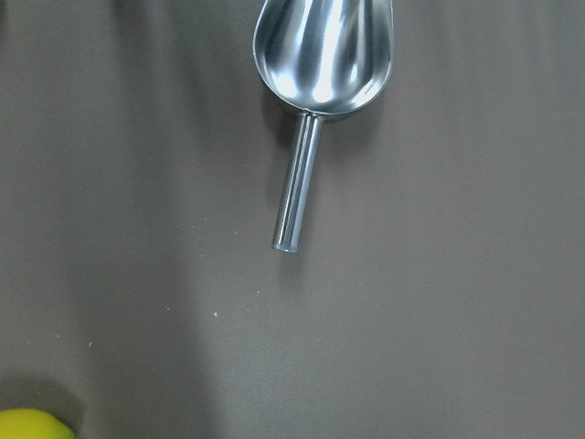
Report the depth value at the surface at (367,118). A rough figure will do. 33 cm
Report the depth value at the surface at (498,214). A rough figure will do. 34 cm
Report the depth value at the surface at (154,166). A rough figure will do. 32 cm
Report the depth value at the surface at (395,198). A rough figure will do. 34 cm
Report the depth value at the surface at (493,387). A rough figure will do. 35 cm
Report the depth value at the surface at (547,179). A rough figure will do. 35 cm
